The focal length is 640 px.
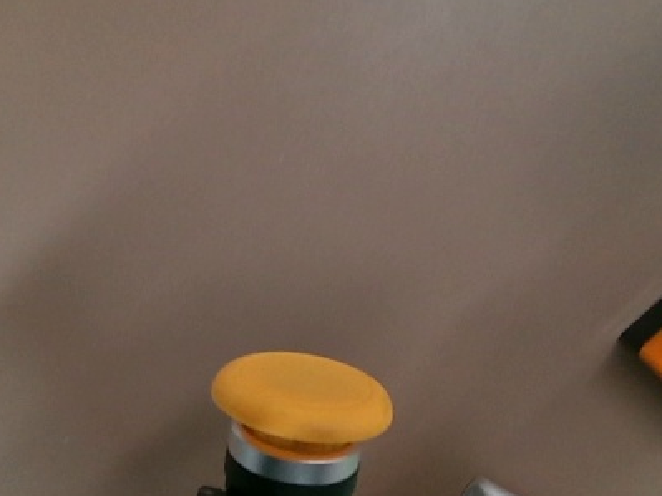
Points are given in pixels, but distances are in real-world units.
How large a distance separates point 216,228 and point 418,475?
8.91 inches

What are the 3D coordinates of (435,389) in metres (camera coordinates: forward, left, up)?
(0.442, -0.073, -0.098)

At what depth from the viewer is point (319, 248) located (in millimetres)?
429

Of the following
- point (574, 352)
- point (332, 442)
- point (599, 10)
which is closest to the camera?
point (332, 442)

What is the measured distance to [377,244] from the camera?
0.429m

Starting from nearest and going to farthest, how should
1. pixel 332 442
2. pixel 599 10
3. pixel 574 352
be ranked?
pixel 332 442 → pixel 599 10 → pixel 574 352

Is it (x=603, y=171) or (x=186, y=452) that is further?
(x=186, y=452)

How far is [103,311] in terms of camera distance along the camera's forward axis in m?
0.436

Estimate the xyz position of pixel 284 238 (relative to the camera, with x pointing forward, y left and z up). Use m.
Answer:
(0.428, 0.031, 0.006)

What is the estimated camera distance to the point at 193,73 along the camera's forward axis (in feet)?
1.359

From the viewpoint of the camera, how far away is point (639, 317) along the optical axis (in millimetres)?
434

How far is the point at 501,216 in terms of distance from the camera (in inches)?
16.73

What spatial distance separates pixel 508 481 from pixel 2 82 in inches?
17.24

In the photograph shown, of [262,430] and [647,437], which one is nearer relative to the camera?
[262,430]

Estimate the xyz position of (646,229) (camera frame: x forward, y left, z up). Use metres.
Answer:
(0.425, -0.206, 0.011)

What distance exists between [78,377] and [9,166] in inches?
5.93

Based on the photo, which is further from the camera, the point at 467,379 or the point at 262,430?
the point at 467,379

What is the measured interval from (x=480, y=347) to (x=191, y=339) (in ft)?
0.652

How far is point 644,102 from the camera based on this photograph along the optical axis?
41.4cm

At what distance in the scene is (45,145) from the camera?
0.421 metres

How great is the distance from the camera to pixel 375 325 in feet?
1.432

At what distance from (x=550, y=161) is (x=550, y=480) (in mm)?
224

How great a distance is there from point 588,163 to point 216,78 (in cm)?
24.2
